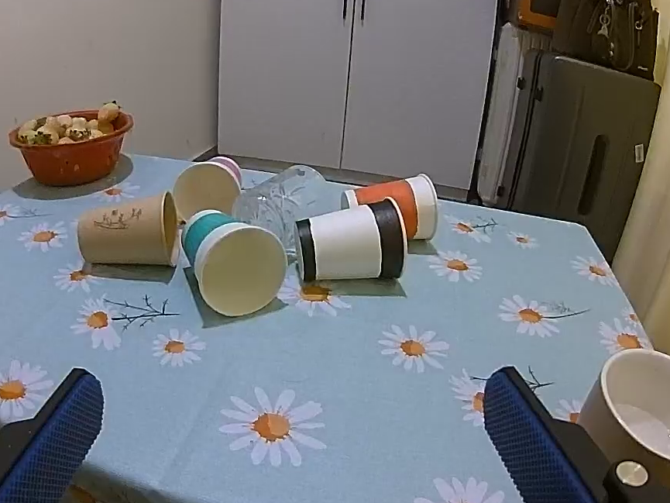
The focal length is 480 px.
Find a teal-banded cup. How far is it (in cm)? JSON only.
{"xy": [237, 262], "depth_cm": 36.8}
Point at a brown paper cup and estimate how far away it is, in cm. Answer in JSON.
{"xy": [133, 230], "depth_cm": 41.0}
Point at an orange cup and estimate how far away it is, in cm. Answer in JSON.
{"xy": [413, 195], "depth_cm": 47.9}
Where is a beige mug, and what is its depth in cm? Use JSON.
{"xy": [650, 408], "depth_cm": 23.3}
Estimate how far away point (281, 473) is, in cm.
25.3
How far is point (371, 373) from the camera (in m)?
0.331
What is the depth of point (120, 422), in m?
0.277
